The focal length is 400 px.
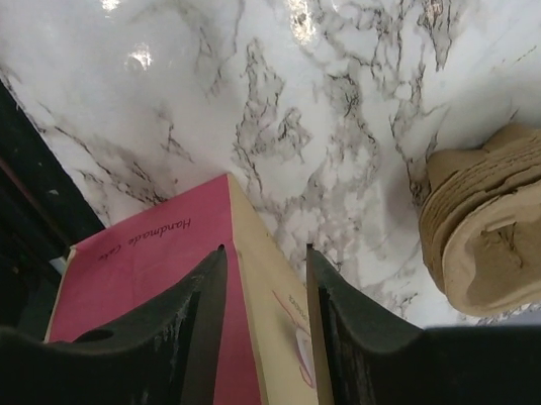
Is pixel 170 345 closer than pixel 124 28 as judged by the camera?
Yes

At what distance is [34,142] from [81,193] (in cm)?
3.7

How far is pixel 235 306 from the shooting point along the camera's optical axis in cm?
16.4

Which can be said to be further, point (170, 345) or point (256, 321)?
point (256, 321)

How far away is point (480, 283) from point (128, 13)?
24.2 centimetres

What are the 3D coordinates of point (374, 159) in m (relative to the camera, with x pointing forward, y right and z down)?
(0.240, 0.063, -0.026)

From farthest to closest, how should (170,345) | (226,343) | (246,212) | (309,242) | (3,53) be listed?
(309,242) → (246,212) → (3,53) → (226,343) → (170,345)

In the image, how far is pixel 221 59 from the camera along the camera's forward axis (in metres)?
0.188

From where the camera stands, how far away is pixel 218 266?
0.422 feet

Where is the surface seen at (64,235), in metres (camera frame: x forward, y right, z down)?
(0.245, -0.126, 0.020)

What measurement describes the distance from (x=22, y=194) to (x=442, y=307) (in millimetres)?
347

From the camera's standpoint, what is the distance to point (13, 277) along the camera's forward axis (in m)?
0.233

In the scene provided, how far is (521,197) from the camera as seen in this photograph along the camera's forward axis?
0.176m

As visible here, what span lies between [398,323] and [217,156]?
16.4 centimetres

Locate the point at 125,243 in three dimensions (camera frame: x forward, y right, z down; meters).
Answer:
(0.222, -0.080, 0.023)

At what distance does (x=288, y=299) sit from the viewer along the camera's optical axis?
229 mm

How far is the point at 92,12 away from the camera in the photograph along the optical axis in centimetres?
16.8

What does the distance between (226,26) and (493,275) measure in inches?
8.32

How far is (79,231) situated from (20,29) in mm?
118

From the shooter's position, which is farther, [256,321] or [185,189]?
[185,189]

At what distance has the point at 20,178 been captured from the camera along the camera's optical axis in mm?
214

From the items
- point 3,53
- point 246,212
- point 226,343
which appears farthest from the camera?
point 246,212

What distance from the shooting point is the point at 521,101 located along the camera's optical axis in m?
0.227
